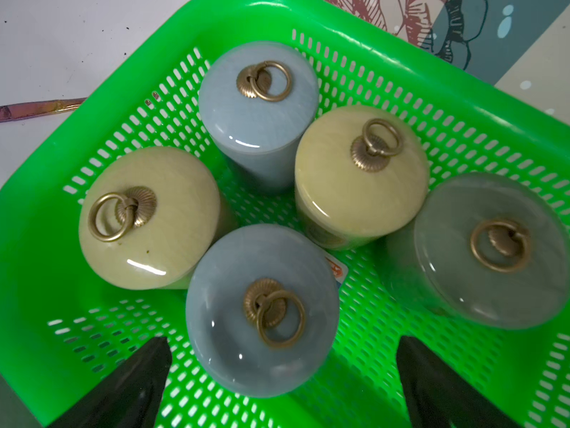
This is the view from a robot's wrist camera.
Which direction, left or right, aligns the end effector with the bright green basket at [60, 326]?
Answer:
I'm going with left.
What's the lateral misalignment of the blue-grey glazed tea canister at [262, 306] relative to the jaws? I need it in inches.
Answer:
My estimate is 0.4 inches to the left.
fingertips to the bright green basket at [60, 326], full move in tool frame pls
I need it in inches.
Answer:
You'd move 4.8 inches to the left, 0.9 inches down and 1.1 inches forward.
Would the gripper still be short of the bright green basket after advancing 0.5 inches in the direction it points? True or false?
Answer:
true
